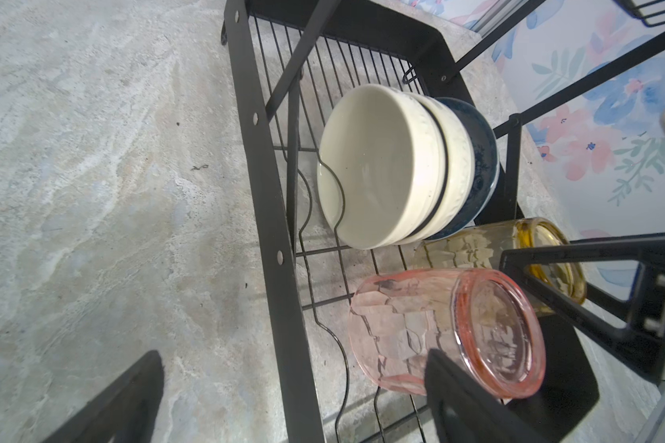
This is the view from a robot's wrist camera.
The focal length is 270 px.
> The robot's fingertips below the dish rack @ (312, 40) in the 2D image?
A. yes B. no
A
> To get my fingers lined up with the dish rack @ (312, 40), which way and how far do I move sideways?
right: 1.1 centimeters
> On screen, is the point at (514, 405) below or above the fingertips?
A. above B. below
B
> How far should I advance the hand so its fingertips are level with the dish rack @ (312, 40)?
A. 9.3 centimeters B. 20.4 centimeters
A
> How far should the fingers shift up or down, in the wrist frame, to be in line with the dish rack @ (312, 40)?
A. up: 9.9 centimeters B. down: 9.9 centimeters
A
